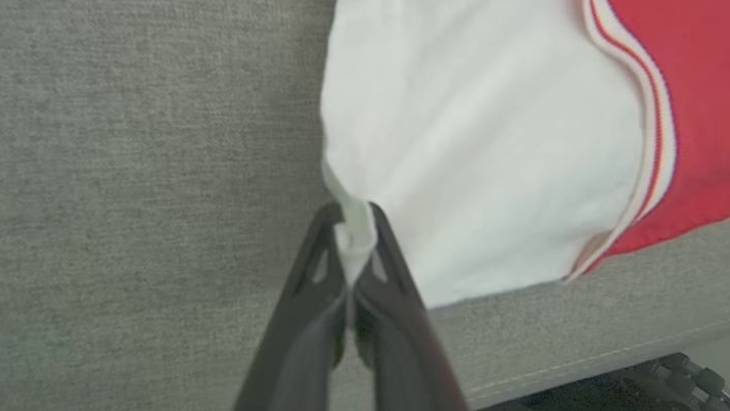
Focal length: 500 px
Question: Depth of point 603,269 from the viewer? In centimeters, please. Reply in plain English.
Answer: Point 603,269 has a depth from the camera of 20.0 cm.

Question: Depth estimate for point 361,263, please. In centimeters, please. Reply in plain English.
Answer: Measured from the camera, point 361,263 is 8.6 cm away.

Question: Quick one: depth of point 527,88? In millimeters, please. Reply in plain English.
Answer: The camera sees point 527,88 at a depth of 151 mm.

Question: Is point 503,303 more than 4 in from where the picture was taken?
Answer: yes

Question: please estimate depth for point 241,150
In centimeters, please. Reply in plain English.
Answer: Point 241,150 lies at roughly 13.9 cm from the camera.

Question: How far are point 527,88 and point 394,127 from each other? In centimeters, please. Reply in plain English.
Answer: A string stretched from point 527,88 to point 394,127 would measure 4.5 cm.

